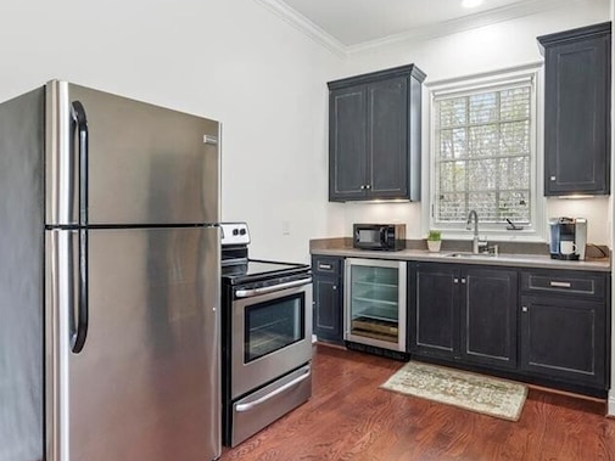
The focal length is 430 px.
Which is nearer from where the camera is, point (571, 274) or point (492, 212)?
point (571, 274)

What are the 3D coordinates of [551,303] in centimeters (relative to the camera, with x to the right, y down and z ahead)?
(174, 53, 301)

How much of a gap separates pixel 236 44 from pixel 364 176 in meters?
1.70

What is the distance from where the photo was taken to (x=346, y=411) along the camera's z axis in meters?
2.72

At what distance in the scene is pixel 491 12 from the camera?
12.7ft

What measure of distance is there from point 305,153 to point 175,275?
2.56 meters

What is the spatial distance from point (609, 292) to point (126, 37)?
3452 mm

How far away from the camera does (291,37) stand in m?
3.99

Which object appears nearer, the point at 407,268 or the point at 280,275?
the point at 280,275

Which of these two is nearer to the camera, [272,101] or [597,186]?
[597,186]

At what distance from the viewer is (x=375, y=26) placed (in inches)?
165

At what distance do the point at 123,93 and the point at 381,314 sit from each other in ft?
8.98

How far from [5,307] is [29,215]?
0.43 metres

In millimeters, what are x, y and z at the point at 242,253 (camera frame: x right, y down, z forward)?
(-464, 170, 3069)

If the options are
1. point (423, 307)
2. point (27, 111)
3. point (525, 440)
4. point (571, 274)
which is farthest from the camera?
point (423, 307)

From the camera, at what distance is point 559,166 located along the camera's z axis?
3229 millimetres

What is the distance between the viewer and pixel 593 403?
2852 millimetres

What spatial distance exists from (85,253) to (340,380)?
90.5 inches

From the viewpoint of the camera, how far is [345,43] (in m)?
4.62

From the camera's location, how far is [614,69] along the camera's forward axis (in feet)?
8.79

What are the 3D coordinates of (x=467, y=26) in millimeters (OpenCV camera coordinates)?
(1484, -1896, 4030)

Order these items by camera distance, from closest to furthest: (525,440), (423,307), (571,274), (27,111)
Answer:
(27,111) → (525,440) → (571,274) → (423,307)

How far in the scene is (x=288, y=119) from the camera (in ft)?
13.0
